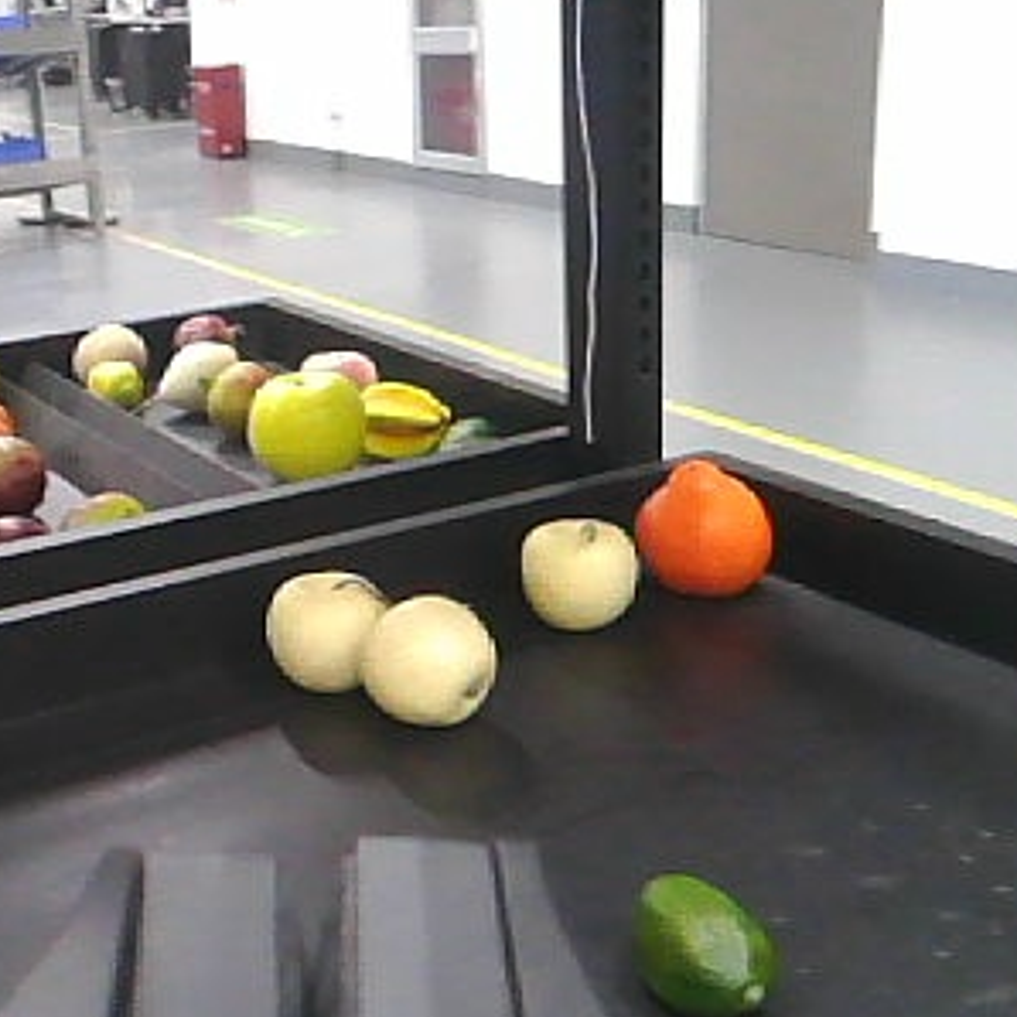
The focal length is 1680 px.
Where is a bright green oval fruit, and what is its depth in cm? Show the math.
Position in the image: (711, 964)
Edges: (636, 947), (772, 947)
Size in the image = 772 - 636 = 136 px
Physical size: about 5.9 cm
Distance = focal length * physical size / size in the image = 1680 * 5.9 / 136 = 72.9 cm
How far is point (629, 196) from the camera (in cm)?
124.5
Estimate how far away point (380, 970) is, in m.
0.101
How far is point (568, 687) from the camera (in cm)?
108.6
